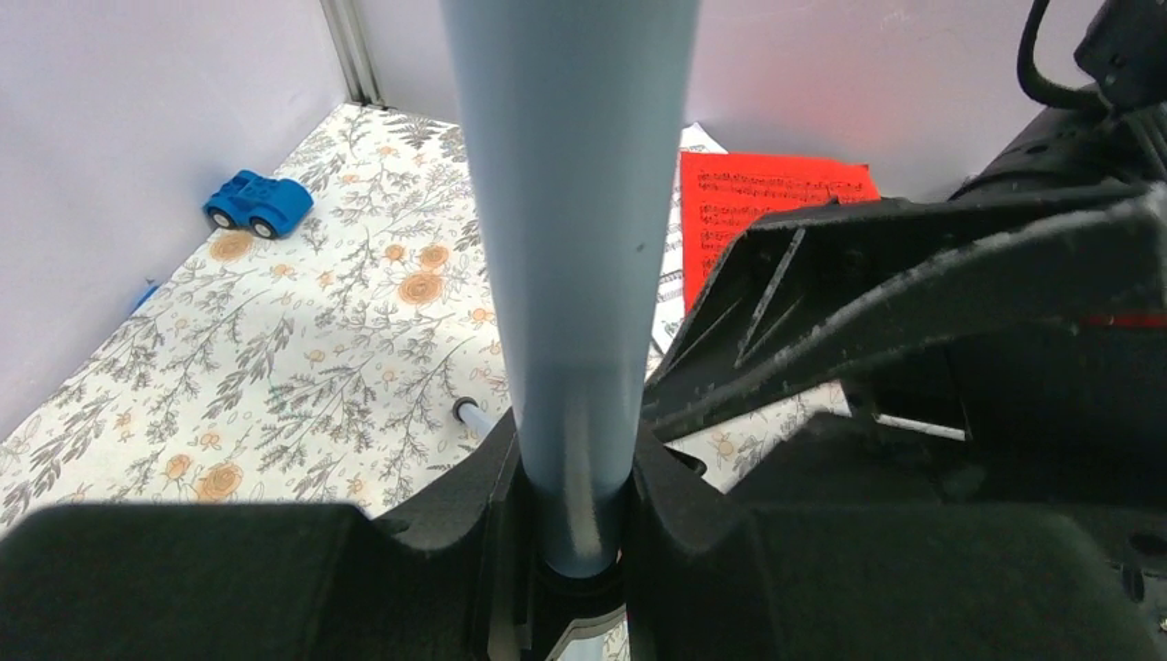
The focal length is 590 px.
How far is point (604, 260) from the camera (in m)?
0.061
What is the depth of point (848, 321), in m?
0.130
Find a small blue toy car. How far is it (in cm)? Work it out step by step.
Pixel: (256, 203)
Endpoints: (215, 193), (305, 215)
Apparent size = sqrt((305 - 215)**2 + (215 - 193)**2) = 93 px
True size ~ 9.1 cm
Distance = focal length * true size / apparent size = 590 * 9.1 / 93 = 57.7 cm
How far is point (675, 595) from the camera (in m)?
0.062
